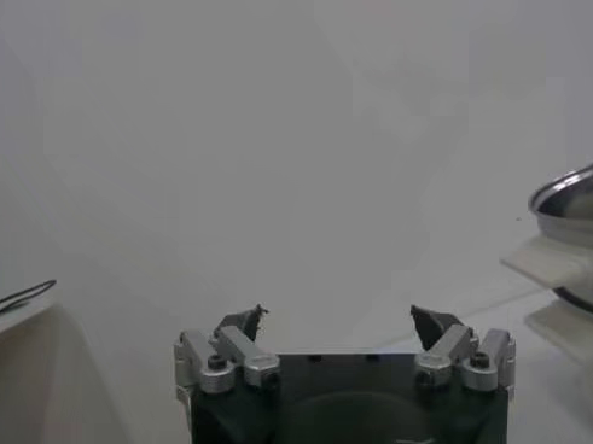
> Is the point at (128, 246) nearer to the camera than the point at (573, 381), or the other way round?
The point at (573, 381).
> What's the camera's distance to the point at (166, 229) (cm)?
Around 66.7 centimeters.
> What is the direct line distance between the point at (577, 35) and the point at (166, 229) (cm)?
Around 72.1 centimeters.
